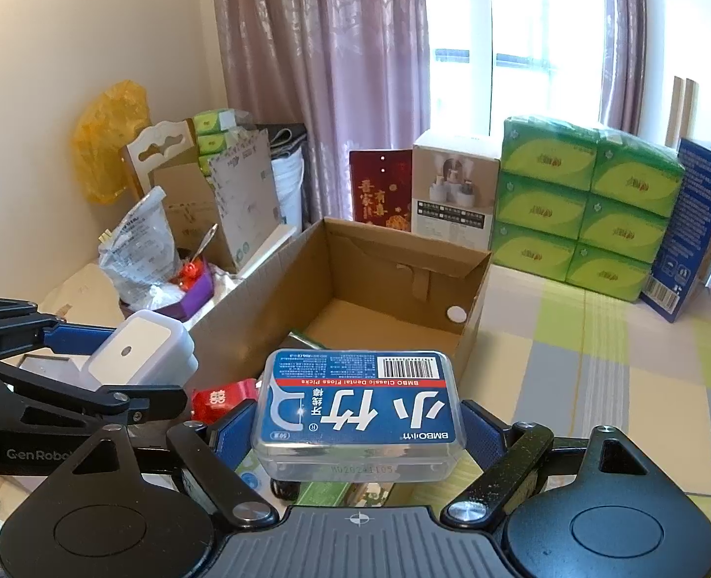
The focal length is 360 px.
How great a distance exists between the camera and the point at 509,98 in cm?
132.5

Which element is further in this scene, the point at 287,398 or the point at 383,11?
the point at 383,11

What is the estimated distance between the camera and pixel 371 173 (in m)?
0.55

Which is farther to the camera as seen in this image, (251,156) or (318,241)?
(251,156)

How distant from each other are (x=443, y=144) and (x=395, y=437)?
485mm

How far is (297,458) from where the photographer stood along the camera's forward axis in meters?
0.11

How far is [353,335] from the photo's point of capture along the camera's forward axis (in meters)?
0.46

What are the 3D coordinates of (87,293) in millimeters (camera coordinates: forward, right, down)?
(1102, -994, -5)

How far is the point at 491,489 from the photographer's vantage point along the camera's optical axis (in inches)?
2.38

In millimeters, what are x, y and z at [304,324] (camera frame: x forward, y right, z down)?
(468, -65, 45)

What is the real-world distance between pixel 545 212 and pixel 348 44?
48.31 inches

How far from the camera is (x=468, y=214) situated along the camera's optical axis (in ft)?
1.74

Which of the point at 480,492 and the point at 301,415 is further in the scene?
the point at 301,415

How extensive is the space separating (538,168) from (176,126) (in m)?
1.34

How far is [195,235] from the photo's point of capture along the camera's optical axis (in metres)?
1.11

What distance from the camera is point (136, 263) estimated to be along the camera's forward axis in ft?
3.16

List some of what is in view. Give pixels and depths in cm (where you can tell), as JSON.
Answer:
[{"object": "red packet", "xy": [221, 398], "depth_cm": 28.8}, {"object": "cardboard box", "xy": [399, 291], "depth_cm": 45.0}, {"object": "clear floss pick box", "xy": [360, 410]}, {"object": "night light", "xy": [138, 350], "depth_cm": 17.3}]

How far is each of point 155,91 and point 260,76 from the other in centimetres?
51.4
